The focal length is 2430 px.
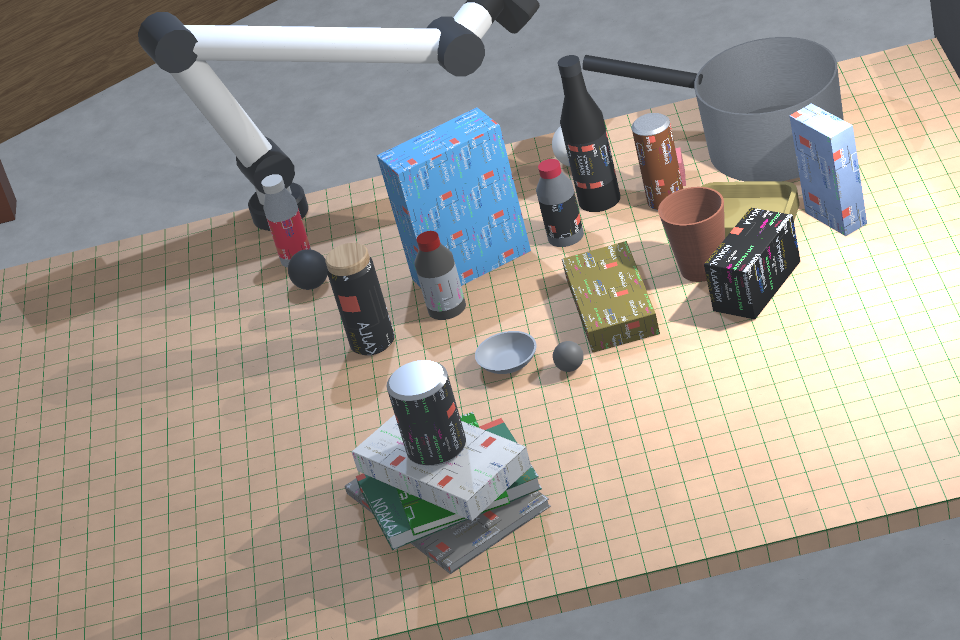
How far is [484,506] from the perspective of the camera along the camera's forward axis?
287.0 cm

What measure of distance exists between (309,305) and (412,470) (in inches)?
20.85

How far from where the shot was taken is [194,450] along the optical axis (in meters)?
3.164

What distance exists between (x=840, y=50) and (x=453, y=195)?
6.965 ft

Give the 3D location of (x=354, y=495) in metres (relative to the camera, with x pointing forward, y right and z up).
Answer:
(3.004, -0.155, -0.217)

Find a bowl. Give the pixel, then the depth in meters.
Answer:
(506, 352), 3.181 meters

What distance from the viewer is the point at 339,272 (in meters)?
3.165

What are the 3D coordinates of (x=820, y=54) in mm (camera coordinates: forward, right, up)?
(3417, 479, 374)

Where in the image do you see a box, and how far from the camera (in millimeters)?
[828,169], 3182 millimeters

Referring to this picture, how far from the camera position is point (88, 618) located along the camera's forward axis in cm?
294.1

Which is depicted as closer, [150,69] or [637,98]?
[637,98]

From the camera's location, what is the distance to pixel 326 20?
18.970 ft

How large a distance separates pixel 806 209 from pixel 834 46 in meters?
1.985

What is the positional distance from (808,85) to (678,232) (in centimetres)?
43.4

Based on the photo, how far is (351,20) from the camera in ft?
18.881

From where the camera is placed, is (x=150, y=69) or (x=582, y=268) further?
(x=150, y=69)

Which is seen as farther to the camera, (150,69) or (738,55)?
(150,69)

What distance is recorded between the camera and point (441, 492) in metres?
2.871

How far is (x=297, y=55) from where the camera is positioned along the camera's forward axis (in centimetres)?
336.5
